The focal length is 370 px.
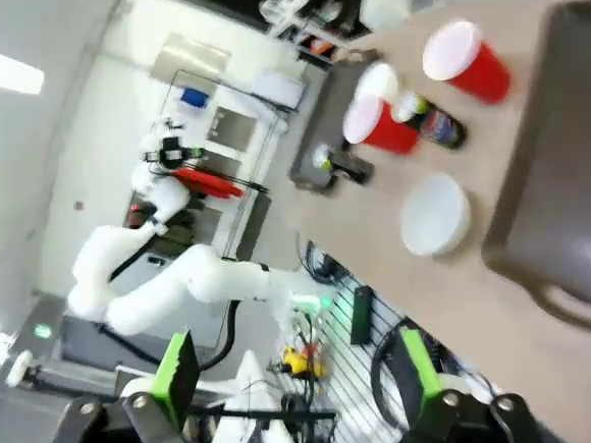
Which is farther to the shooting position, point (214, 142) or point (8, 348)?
point (214, 142)

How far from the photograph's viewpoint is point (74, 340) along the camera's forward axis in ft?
14.22

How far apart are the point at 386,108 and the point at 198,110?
3.75 m

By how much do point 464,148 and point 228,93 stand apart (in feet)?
12.57

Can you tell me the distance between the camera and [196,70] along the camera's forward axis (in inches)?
148.30

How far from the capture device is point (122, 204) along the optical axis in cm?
409.8

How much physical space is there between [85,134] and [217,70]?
5.529 feet

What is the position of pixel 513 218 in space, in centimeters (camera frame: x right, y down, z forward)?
(26.2, -0.5, 39.3)

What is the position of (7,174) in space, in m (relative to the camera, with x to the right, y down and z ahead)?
(-2.383, -0.411, 2.388)

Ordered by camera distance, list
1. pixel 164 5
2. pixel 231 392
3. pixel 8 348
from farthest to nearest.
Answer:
pixel 164 5
pixel 8 348
pixel 231 392

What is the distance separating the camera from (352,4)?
90.31 inches

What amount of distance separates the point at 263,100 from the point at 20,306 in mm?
3681

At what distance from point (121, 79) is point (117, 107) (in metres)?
0.32

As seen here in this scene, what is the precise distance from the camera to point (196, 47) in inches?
144.68

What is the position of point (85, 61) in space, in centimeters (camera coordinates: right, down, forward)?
(-218.8, -169.3, 317.5)

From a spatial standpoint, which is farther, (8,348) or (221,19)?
(221,19)

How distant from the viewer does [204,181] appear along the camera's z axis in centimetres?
421.2

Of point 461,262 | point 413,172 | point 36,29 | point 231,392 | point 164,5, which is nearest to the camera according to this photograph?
point 461,262

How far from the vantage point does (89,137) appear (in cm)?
369.6

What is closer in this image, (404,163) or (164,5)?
(404,163)

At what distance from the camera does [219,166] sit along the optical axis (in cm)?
424.8

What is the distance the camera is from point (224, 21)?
3.65 metres

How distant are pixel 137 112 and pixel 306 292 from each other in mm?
3579
